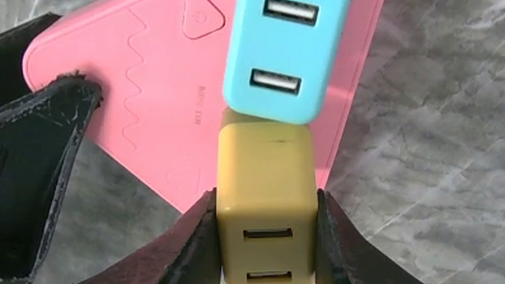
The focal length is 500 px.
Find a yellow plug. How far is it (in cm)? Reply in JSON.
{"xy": [267, 182], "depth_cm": 12.7}
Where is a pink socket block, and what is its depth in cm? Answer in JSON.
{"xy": [152, 41], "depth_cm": 16.5}
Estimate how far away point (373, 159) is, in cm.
21.1
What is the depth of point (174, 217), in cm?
27.4
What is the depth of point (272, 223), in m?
0.116
